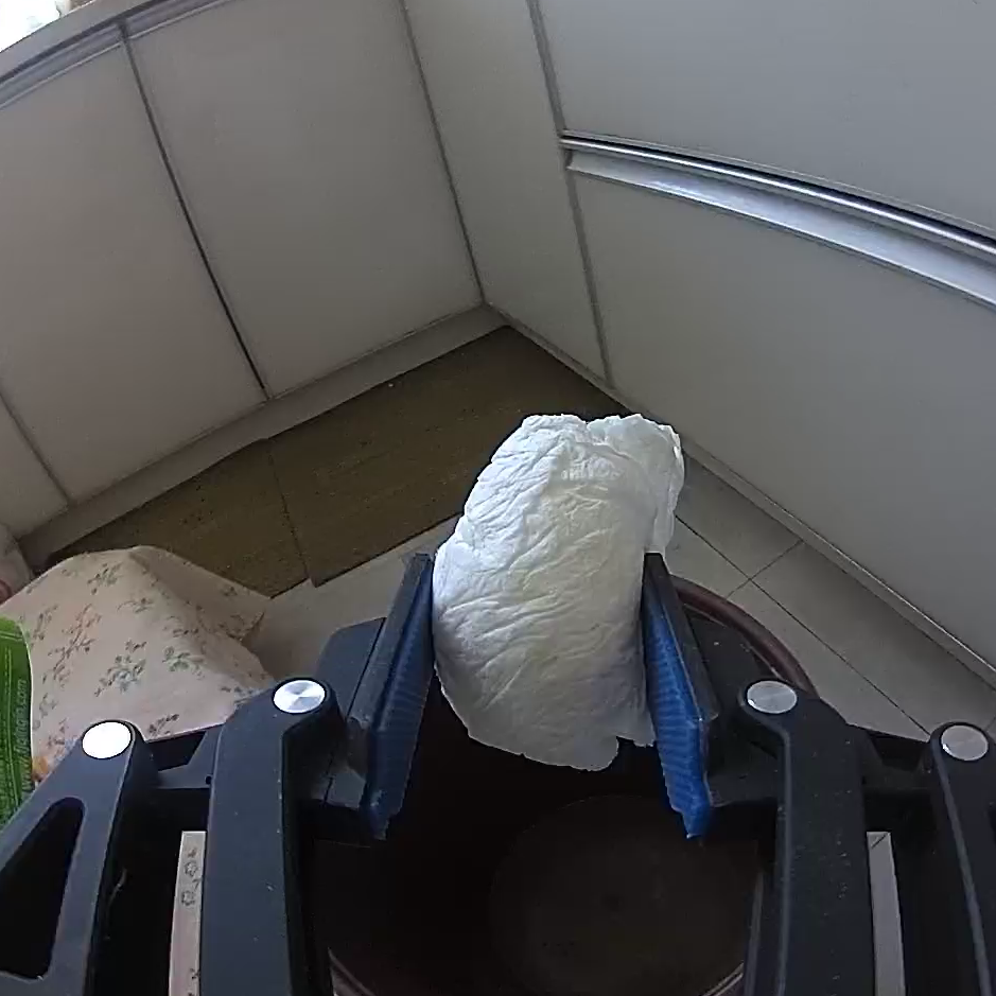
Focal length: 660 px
Tell me the width of the crumpled white paper wad seen at (562, 560) in the real world.
[a] 1.4 inches [b] 3.7 inches [c] 2.3 inches
Answer: a
